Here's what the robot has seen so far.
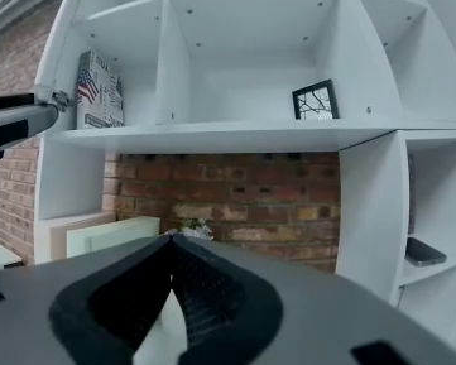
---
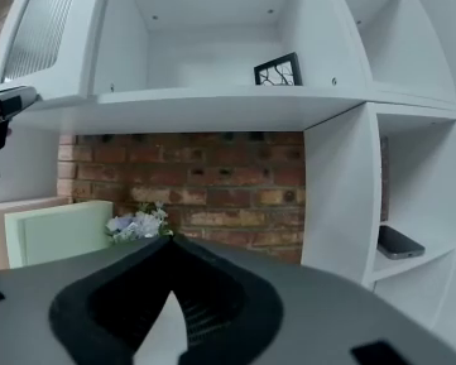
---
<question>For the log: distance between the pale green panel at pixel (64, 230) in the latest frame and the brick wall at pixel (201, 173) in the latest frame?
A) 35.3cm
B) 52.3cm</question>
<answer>A</answer>
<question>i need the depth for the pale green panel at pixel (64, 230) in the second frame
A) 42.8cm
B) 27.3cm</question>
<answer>B</answer>
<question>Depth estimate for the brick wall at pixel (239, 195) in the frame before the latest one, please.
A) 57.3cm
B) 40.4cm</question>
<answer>A</answer>
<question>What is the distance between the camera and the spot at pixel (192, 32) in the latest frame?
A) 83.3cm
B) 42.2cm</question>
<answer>B</answer>
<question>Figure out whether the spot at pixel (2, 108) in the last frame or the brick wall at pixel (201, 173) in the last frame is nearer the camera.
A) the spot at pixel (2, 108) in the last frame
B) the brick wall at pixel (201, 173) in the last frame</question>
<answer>A</answer>
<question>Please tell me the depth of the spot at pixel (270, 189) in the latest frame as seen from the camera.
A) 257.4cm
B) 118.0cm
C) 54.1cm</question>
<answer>C</answer>
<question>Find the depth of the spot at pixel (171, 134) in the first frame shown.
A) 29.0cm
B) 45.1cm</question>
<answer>A</answer>
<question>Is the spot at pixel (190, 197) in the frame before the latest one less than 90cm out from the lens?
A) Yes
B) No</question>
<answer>A</answer>
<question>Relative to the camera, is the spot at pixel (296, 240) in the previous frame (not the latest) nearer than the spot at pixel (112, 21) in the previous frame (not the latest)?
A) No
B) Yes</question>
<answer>A</answer>
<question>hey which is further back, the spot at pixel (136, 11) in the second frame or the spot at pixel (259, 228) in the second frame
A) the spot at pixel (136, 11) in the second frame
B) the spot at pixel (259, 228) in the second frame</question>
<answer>B</answer>
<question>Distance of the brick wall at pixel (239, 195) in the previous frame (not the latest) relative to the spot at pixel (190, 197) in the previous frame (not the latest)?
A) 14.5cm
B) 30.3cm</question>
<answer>A</answer>
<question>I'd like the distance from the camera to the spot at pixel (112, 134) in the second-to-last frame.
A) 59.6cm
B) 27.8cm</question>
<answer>B</answer>
